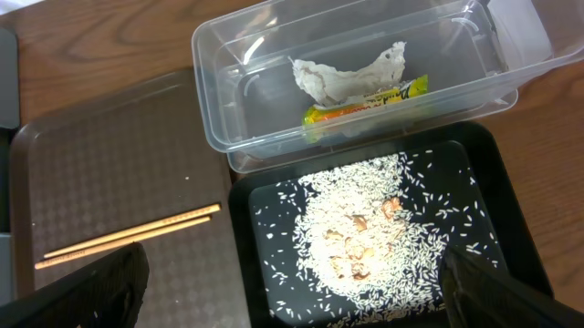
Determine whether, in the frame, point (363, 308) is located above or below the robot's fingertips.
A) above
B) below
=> B
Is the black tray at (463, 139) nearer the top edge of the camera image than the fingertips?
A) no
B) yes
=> B
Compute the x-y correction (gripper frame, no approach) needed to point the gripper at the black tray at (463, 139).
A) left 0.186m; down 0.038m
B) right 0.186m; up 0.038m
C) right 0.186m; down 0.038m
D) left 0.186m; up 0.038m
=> C
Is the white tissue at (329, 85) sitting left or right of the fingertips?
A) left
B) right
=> B
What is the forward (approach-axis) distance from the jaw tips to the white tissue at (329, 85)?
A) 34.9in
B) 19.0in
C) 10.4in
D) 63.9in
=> C
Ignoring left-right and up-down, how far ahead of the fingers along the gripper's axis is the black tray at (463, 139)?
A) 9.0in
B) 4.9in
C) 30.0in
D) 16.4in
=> A
